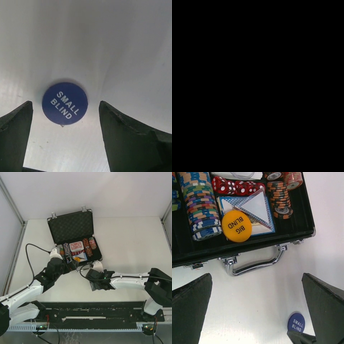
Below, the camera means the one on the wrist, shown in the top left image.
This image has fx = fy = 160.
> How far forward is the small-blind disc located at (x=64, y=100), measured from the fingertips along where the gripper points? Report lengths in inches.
0.3
